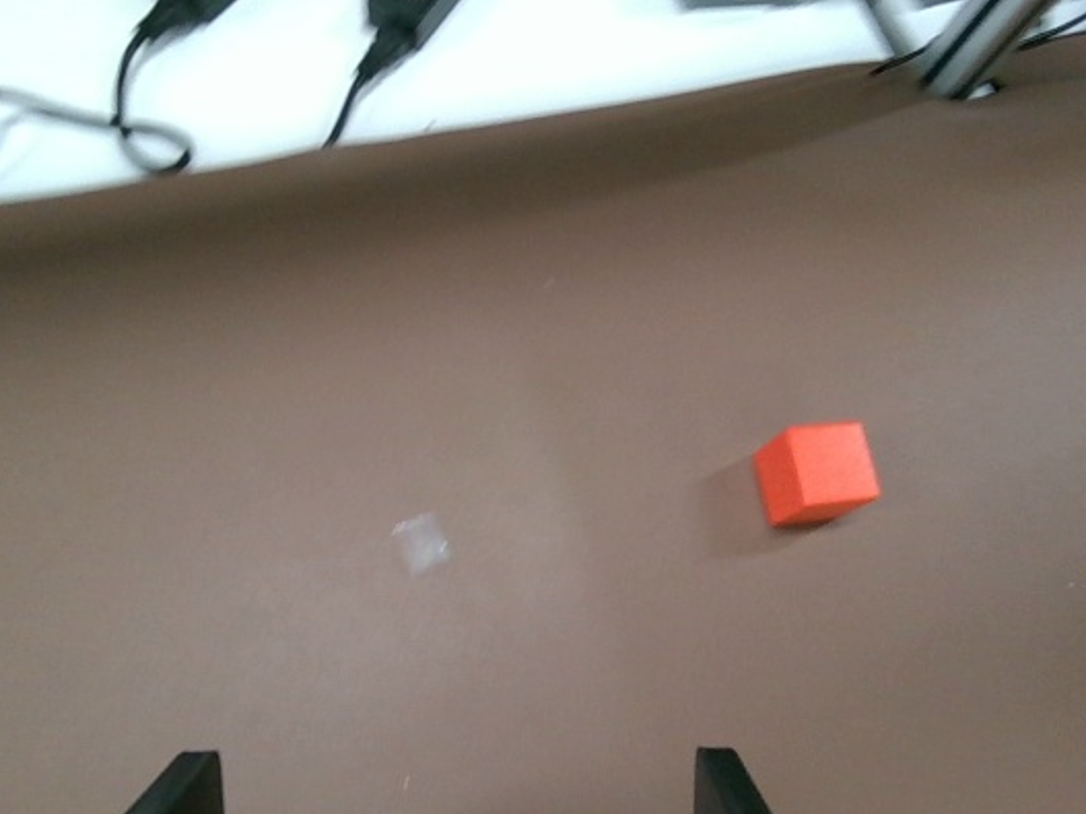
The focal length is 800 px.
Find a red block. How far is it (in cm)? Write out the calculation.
Location: (819, 470)
Edge pixels: (760, 486), (870, 458)
Apparent span = sqrt((870 - 760)^2 + (486 - 458)^2) = 114 px
Physical span: about 6.6 cm
Distance from the camera = focal length * physical span / apparent span = 800 * 6.6 / 114 = 46.3 cm
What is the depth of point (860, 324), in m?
0.56
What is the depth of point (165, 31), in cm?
54.2
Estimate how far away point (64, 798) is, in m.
0.40
